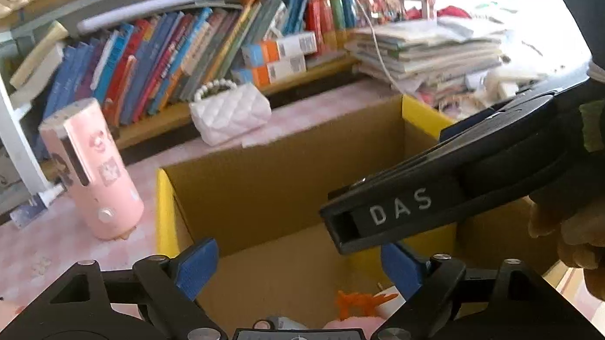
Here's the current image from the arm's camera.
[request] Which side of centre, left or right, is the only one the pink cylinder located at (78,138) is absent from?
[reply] Right
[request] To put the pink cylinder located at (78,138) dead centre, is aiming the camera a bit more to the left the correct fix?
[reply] Yes
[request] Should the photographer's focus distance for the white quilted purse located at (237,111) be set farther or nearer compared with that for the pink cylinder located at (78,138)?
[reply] Farther
